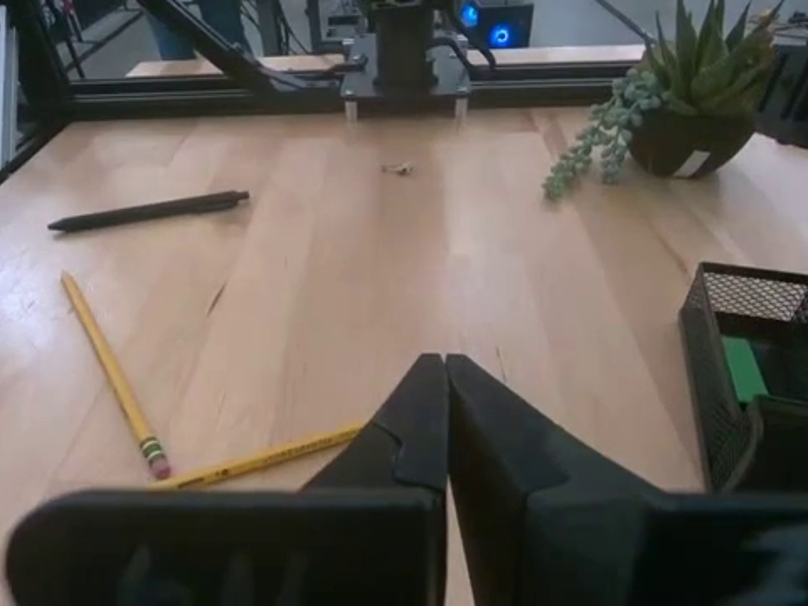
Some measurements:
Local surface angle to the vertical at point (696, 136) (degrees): 14 degrees
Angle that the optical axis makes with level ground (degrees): 41 degrees
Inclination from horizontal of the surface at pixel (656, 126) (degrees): 77 degrees
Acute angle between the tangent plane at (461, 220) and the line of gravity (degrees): 90 degrees
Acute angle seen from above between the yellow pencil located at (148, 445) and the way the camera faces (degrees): 38 degrees
